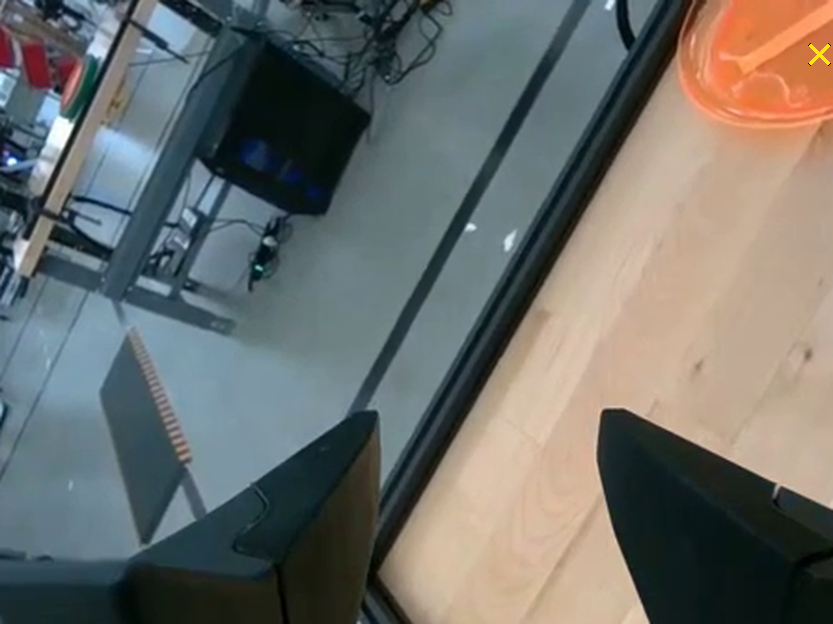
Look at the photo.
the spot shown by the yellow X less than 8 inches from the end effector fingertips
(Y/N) N
